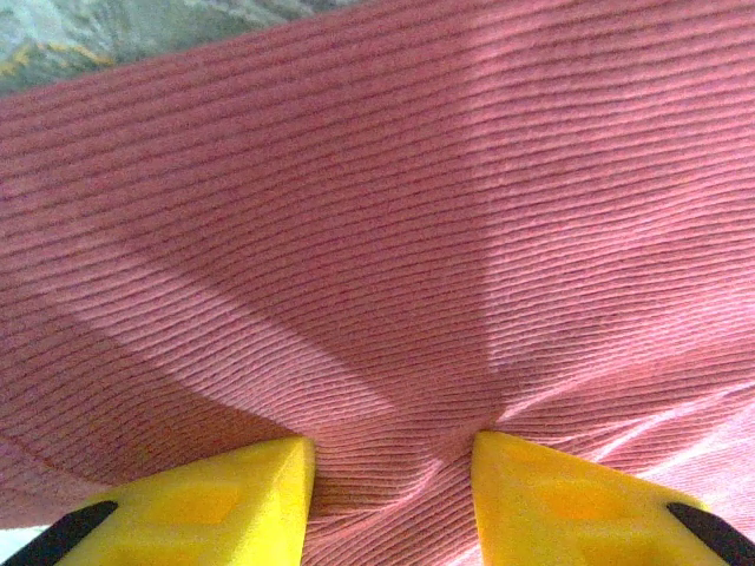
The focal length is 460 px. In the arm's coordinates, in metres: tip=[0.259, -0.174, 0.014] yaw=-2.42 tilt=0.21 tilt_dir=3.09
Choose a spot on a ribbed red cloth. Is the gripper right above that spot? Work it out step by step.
Ribbed red cloth: at (383, 230)
Spot straight below the gripper: (389, 457)
Offset right in the image ~ 0.000 m
Offset up in the image ~ 0.051 m
Image right, in the arm's axes = (cos(yaw), sin(yaw)) = (cos(-2.42), sin(-2.42)) = (-0.751, -0.661)
Image up, in the arm's axes = (-sin(yaw), cos(yaw)) = (0.661, -0.751)
Move = offset right * image right + offset up * image up = 0.000 * (-0.751, -0.661) + 0.051 * (0.661, -0.751) = (0.034, -0.038) m
Goal = tip + move = (0.259, -0.174) + (0.034, -0.038) = (0.293, -0.212) m
Length of the move = sqrt(0.034**2 + (-0.038)**2) = 0.051 m
Lined up (within 0.02 m)? 0.051 >= 0.02, so no
